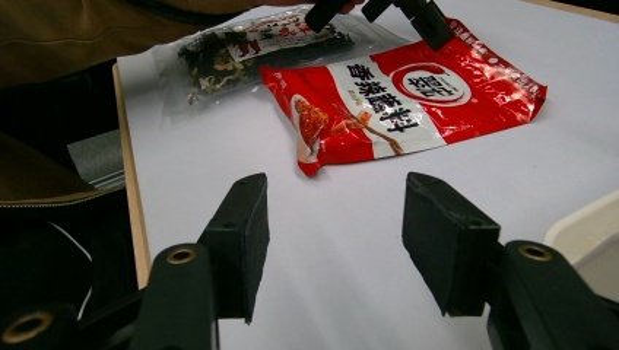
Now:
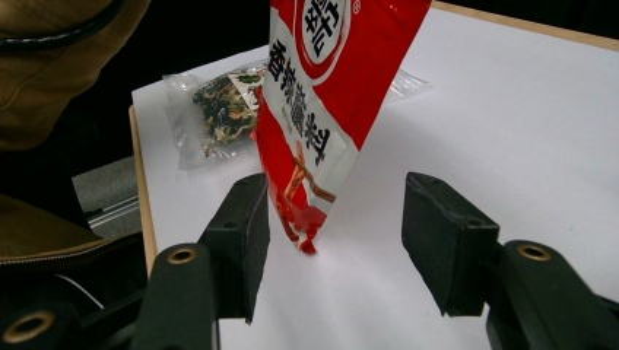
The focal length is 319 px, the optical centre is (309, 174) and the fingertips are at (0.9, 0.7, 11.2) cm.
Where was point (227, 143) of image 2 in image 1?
[211, 92]
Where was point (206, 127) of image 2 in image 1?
[191, 78]
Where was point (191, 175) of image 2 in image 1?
[175, 121]
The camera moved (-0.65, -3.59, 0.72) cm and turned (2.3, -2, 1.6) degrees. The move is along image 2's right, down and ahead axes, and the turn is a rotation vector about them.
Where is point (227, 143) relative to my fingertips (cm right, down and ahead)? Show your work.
Same point in image 1: (211, 92)
Lens distortion: small
With the camera's turn undone = (211, 92) rotated by (-2.3, 2, -1.6) degrees = (222, 109)
Disparity in y = 109 - 143 = -34 px
Pixels from centre = 109 - 174 = -65 px
Depth = (focal length · move down - pixels from centre · move ahead) / disparity = (319 · (-3.59) - (-65) · 0.72) / (-34) = (-1145.21 - (-46.8)) / (-34) = -1098.41 / (-34) = 32.3 cm
Right of the camera = (x - centre x) · depth / focal length = (227 - 309) · 32.3 / 319 = -8.3 cm
Down from the camera = (y - centre y) · depth / focal length = (143 - 174) · 32.3 / 319 = -3.1 cm
From the fingertips = (right, down, depth) - fingertips = (-8.3, -3.1, 32.3) - (0.9, 0.7, 11.2) = (-9.2, -3.8, 21.1) cm
Is that point where the fingertips would close? no
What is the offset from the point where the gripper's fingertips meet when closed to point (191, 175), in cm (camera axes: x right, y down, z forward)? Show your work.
Same point in image 1: (175, 121)
Lens distortion: small
With the camera's turn undone = (175, 121) rotated by (-2.3, 2, -1.6) degrees = (187, 138)
Disparity in y = 138 - 175 = -37 px
Pixels from centre = 138 - 174 = -36 px
Depth = (focal length · move down - pixels from centre · move ahead) / disparity = (319 · (-3.59) - (-36) · 0.72) / (-37) = (-1145.21 - (-25.92)) / (-37) = -1119.29 / (-37) = 30.3 cm
Right of the camera = (x - centre x) · depth / focal length = (191 - 309) · 30.3 / 319 = -11.2 cm
Down from the camera = (y - centre y) · depth / focal length = (175 - 174) · 30.3 / 319 = 0.1 cm
From the fingertips = (right, down, depth) - fingertips = (-11.2, 0.1, 30.3) - (0.9, 0.7, 11.2) = (-12.1, -0.6, 19.1) cm
Is that point where the fingertips would close? no
